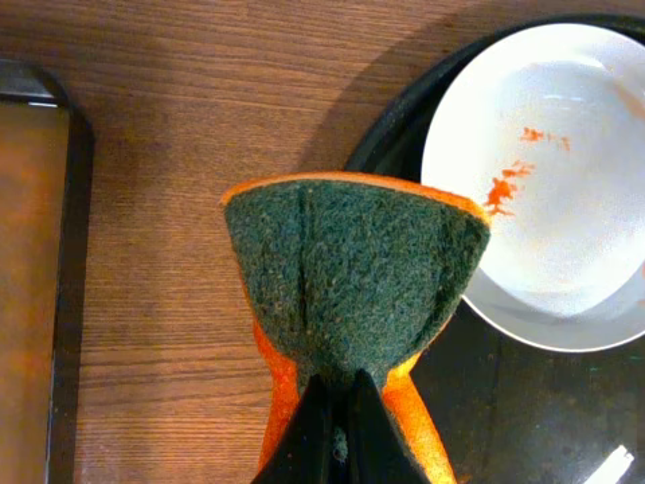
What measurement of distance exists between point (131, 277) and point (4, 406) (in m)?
0.090

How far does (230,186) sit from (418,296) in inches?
6.98

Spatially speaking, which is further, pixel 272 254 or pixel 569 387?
pixel 569 387

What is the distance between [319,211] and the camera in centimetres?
9.2

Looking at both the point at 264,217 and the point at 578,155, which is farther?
the point at 578,155

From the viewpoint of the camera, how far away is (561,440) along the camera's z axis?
25.7 cm

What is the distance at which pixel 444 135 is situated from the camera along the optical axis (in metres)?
0.241

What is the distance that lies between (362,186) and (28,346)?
22.5 centimetres

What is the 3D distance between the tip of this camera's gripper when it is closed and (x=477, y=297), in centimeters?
16.6

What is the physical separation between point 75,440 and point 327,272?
0.221 metres

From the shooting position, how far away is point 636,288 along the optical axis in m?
0.256

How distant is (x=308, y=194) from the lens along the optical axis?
3.64 inches

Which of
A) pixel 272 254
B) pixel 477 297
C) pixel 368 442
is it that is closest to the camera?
pixel 368 442

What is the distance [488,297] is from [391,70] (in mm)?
146

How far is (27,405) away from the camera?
0.764 ft

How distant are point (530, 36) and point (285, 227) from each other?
22.4 centimetres

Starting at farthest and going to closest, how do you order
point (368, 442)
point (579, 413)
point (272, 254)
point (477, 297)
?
point (579, 413) → point (477, 297) → point (272, 254) → point (368, 442)

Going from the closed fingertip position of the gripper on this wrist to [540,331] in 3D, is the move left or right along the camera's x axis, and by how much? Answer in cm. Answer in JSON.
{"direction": "right", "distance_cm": 12.2}

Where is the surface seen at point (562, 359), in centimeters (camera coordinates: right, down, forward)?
(14.7, 7.2, 25.9)

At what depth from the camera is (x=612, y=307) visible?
0.255 meters

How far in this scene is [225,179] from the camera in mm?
249

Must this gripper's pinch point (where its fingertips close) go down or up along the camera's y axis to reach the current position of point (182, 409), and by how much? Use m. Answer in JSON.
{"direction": "down", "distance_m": 0.058}

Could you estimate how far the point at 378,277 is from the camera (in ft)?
0.300

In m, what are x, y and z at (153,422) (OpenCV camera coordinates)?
(-0.091, 0.098, 0.241)

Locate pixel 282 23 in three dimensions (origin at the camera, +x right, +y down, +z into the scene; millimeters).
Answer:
(-23, -127, 255)

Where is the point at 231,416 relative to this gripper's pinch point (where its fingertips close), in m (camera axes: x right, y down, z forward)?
(-0.054, 0.063, 0.150)
